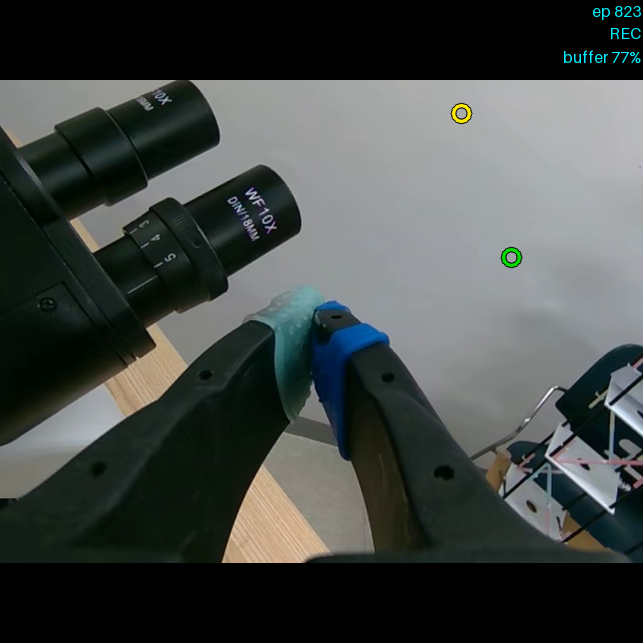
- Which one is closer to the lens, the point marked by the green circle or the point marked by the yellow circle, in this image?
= point marked by the yellow circle
